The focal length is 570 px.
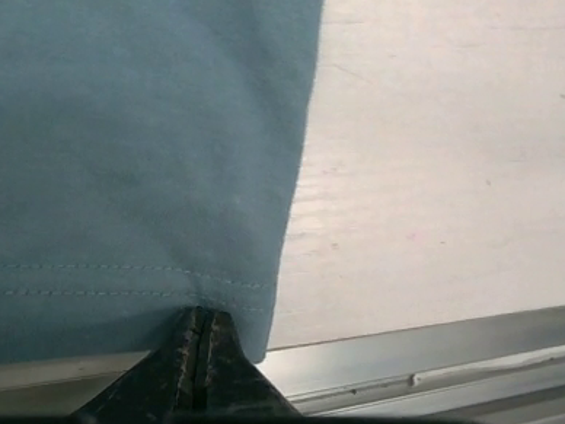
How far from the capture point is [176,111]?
13.6cm

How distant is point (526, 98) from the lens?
7.00 inches

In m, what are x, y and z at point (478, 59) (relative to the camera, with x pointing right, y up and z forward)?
(0.054, 0.042, 0.168)

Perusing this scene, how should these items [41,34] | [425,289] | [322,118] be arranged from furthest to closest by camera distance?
[425,289]
[322,118]
[41,34]

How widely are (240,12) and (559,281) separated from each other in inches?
5.47

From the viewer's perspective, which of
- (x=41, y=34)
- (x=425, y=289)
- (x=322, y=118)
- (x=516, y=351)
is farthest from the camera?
(x=516, y=351)

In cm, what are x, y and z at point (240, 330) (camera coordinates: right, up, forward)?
(-1.1, -3.2, 15.3)

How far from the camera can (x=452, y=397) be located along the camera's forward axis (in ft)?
0.638

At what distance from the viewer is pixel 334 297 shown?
16.8 centimetres

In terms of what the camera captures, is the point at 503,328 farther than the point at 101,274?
Yes

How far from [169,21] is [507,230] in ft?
0.396

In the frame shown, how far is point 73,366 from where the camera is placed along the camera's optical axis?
5.49 inches

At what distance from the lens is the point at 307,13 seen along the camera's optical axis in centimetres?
14.5

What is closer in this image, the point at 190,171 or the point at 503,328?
the point at 190,171

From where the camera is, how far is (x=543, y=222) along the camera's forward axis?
191mm

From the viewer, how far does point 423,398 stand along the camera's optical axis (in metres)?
0.190

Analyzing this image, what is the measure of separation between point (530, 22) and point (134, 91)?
4.51 inches

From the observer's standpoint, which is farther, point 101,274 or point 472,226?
point 472,226

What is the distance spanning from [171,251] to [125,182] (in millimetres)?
21

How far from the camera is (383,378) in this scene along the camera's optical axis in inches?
7.18

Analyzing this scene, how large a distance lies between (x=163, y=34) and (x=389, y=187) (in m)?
0.075

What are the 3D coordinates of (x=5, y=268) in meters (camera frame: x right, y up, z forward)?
(-0.064, -0.013, 0.125)

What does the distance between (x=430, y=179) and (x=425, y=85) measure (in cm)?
2.7
